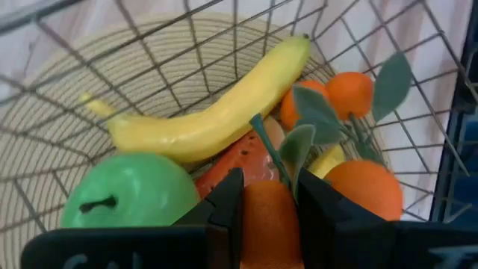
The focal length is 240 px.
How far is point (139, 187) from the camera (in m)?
0.137
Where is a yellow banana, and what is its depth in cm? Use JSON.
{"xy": [217, 105], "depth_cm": 18.2}
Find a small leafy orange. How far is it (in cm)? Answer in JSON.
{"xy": [269, 232], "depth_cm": 8.3}
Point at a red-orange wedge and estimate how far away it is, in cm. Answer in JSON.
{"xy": [239, 160], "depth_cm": 18.5}
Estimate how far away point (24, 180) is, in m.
0.193
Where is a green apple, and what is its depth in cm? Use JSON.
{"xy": [128, 197], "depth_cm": 13.3}
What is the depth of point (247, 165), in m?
0.183
